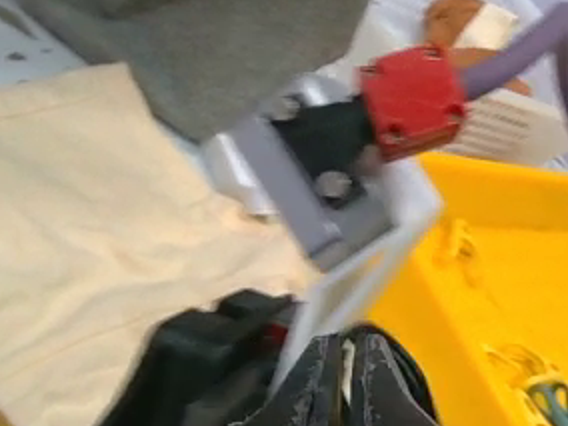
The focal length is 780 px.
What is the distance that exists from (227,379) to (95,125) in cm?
29.2

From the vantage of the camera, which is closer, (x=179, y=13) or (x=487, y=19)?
(x=179, y=13)

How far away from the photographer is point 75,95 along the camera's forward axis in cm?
43.8

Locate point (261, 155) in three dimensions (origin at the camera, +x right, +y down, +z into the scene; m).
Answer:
(-0.004, -0.012, 0.165)

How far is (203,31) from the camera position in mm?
450

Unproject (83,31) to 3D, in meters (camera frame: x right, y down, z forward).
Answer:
(-0.111, -0.102, 0.457)

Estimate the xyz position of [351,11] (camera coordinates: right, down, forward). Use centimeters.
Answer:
(3.7, -11.0, 42.6)

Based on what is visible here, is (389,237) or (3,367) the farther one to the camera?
(3,367)

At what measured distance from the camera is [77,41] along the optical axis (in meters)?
0.458

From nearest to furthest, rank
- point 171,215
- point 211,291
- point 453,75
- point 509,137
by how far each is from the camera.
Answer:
point 453,75
point 211,291
point 171,215
point 509,137

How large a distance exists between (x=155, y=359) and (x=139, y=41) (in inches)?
12.88

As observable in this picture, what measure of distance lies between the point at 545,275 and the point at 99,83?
384 millimetres

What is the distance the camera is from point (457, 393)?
1.313 ft

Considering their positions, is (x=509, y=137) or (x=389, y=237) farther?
(x=509, y=137)

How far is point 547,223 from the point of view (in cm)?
67.3

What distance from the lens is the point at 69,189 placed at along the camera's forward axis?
1.280 ft

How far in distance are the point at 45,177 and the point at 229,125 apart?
112 mm

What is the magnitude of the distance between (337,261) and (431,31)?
66.0 cm

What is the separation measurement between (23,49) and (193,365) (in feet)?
1.073

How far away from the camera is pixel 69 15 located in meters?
0.455

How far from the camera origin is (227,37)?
1.462 feet

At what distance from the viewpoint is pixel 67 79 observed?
1.448 feet

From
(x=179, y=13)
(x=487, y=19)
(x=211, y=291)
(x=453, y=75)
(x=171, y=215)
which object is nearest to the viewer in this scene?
(x=453, y=75)
